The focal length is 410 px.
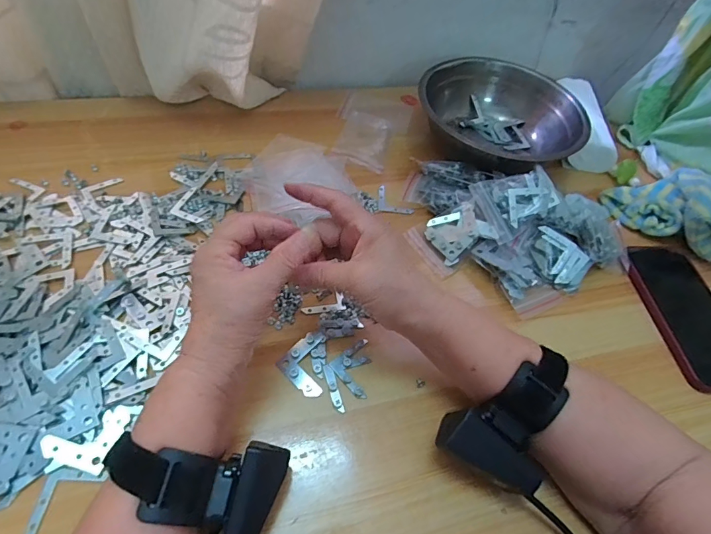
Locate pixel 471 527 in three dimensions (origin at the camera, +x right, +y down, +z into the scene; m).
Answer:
(0.084, 0.189, 0.295)

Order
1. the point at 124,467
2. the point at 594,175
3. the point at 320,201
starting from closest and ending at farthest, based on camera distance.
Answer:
the point at 124,467
the point at 320,201
the point at 594,175

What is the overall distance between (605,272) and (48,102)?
0.717 metres

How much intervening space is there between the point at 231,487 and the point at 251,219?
174 millimetres

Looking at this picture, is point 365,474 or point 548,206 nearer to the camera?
point 365,474

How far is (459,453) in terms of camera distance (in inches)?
10.99

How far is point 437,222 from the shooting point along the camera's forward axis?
0.450 m

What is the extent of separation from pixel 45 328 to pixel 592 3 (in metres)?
0.803

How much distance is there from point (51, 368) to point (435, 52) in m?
0.616

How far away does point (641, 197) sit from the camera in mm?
496

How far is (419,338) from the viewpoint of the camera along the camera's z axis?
0.298 metres

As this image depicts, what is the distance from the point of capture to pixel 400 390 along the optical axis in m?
0.347

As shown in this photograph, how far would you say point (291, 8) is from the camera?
0.487 meters

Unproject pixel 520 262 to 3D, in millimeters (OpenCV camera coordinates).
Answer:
(171, -4, 423)

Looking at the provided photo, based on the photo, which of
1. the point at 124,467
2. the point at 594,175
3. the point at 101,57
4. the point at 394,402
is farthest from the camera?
the point at 594,175

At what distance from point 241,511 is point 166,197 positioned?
333 mm

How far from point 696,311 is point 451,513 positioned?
354mm

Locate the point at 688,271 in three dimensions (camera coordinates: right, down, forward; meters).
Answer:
(0.364, 0.005, 0.446)

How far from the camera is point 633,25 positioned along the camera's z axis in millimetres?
626

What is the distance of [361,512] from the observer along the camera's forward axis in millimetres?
292

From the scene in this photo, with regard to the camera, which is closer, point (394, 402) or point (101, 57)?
point (394, 402)

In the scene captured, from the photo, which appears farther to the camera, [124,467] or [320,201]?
[320,201]

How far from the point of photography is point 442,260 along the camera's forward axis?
1.424 feet
